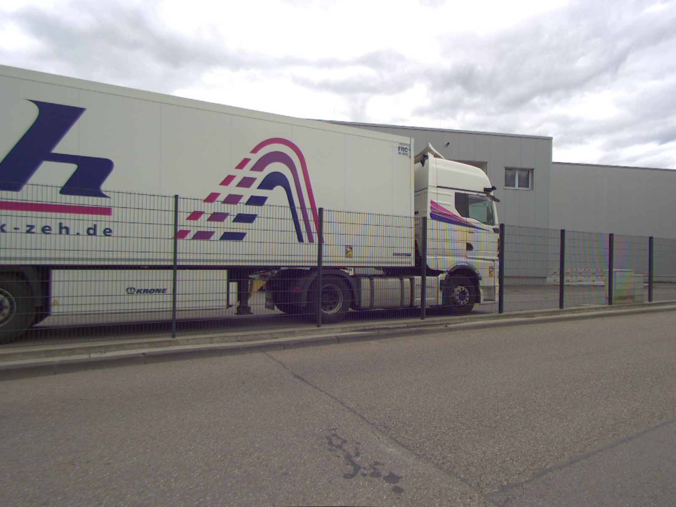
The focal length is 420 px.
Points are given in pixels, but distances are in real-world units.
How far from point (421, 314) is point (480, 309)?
2.91m

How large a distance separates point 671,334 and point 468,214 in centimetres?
473

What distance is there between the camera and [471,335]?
780cm

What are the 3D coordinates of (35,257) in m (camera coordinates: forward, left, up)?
(6.29, 4.61, -0.06)

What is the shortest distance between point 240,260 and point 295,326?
1651mm

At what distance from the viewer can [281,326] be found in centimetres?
735

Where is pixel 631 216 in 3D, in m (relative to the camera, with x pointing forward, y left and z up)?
(36.16, -25.28, 3.04)

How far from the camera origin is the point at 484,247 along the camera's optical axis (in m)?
10.7

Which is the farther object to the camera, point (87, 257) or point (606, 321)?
point (606, 321)

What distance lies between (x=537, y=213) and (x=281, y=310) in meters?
23.4

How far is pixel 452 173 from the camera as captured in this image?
10.4 m

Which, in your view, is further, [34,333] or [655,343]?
[655,343]

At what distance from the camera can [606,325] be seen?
31.7ft

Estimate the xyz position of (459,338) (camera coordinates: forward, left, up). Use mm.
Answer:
(7521, -2202, -1479)

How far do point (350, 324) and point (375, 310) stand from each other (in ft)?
9.23

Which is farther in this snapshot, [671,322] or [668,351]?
[671,322]

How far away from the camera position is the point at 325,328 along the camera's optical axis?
749cm

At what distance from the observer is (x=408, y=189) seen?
955 cm

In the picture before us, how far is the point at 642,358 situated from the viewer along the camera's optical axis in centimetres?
645

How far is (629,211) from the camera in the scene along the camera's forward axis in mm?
36327

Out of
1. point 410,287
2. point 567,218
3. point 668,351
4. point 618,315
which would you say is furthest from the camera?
point 567,218

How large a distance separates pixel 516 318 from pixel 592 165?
3252 cm

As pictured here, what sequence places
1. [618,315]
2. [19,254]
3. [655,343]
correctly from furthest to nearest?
[618,315]
[655,343]
[19,254]
